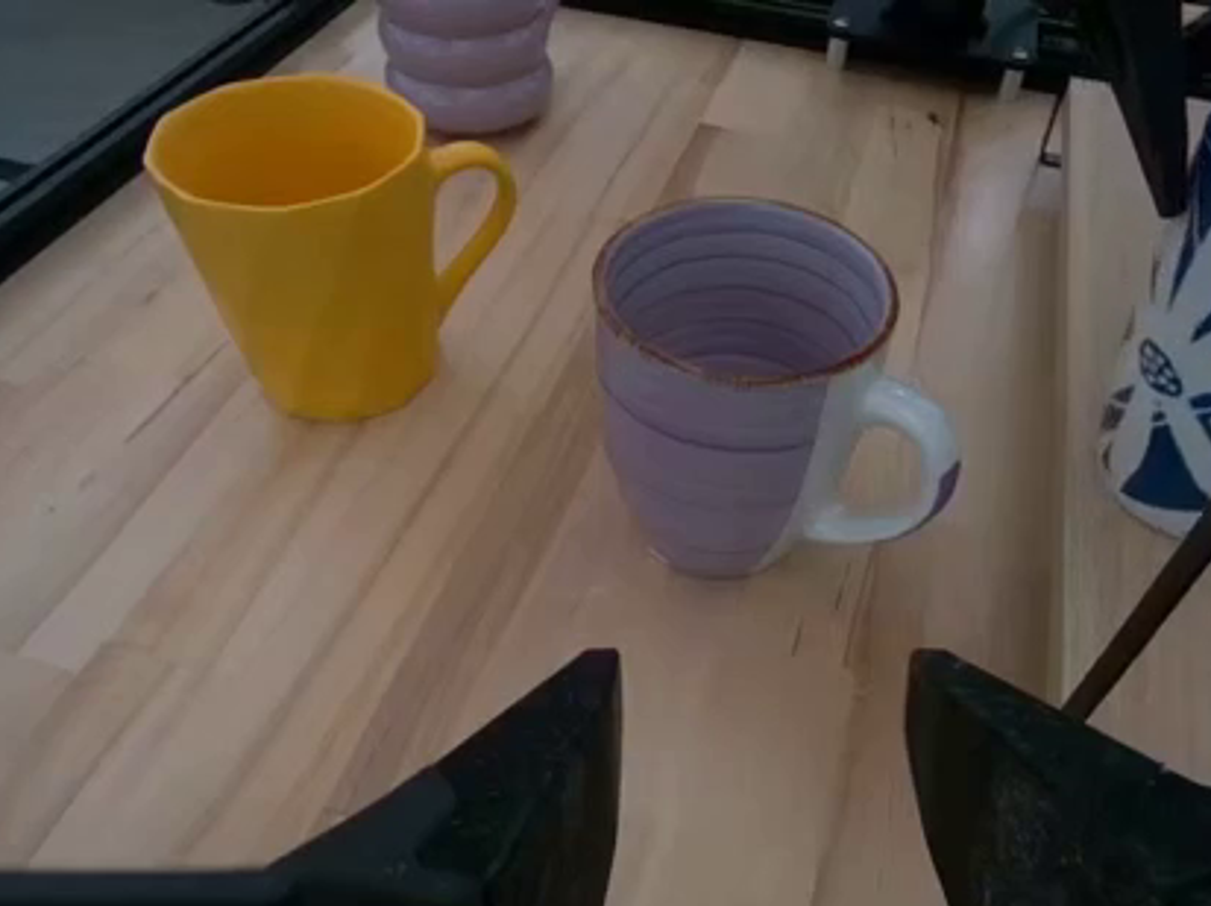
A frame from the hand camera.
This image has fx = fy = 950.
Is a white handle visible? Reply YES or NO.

YES.

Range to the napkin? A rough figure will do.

No napkin in view.

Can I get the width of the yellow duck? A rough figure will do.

Not in frame.

